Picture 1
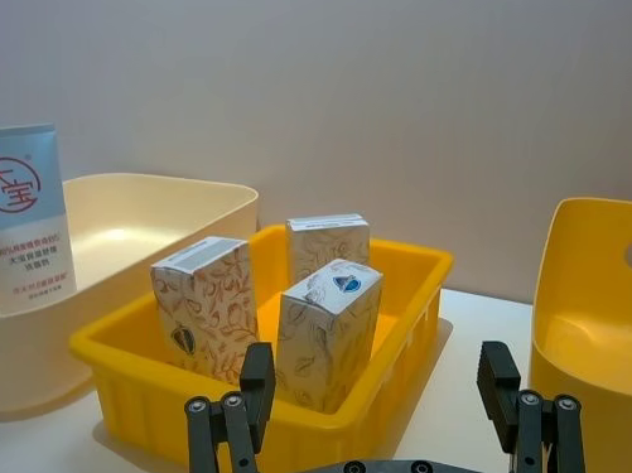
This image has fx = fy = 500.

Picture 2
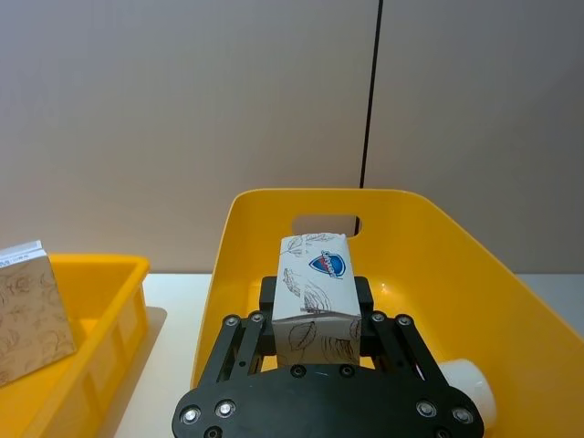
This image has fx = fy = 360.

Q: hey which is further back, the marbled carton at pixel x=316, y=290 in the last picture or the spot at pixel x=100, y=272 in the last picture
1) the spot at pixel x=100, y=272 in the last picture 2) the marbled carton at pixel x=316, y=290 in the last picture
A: 1)
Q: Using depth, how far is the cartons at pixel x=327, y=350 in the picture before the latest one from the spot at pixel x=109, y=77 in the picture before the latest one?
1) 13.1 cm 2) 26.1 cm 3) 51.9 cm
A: 3)
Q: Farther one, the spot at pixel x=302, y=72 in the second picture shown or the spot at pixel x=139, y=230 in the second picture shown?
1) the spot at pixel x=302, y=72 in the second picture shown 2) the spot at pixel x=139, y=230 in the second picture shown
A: 2)
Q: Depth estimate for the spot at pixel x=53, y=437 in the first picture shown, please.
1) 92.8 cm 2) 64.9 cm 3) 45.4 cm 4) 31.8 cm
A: 4)
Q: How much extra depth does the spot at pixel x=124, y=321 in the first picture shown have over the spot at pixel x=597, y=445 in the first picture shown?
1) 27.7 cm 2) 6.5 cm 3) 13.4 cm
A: 3)
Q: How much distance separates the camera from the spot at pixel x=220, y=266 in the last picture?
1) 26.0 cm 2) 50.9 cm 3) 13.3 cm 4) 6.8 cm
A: 1)
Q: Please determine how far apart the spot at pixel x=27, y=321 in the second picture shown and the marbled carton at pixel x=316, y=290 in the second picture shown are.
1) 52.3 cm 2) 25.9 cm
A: 2)
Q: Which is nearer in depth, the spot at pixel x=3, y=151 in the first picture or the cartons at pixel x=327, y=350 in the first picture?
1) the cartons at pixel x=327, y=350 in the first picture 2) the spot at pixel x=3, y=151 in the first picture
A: 1)
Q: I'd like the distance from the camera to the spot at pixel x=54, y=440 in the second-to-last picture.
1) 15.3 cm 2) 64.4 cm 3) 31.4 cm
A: 3)
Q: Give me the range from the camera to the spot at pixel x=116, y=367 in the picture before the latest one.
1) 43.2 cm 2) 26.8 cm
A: 2)
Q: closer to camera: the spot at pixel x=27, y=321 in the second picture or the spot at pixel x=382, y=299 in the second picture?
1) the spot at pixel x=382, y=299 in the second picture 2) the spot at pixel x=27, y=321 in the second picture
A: 2)
